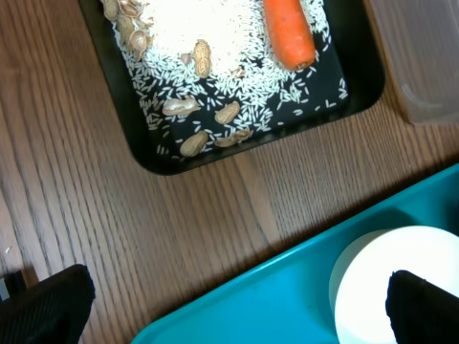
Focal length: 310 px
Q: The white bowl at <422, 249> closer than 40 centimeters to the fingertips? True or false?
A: True.
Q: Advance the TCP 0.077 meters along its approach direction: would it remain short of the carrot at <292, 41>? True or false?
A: True.
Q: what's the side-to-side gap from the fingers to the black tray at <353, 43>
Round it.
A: Right 9 centimeters.
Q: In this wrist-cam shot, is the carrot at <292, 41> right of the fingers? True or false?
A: True.
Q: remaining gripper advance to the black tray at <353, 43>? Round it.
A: 19 centimeters.
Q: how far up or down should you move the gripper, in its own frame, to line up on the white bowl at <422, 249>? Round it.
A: Down 7 centimeters.
